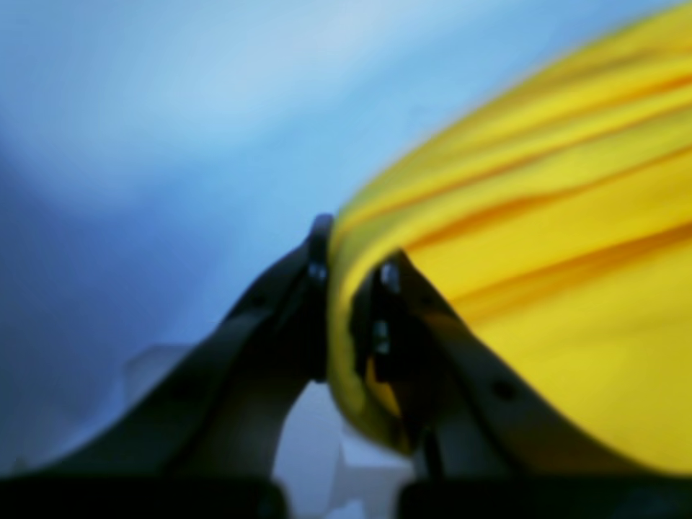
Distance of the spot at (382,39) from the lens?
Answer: 176 mm.
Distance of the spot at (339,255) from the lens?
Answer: 103 mm.
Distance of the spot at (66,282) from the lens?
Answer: 168 mm.
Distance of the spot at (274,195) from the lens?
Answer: 172 mm.
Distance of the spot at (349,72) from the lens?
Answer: 175 mm.
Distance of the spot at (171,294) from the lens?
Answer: 168 mm.
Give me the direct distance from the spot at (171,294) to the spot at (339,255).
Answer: 99 mm.
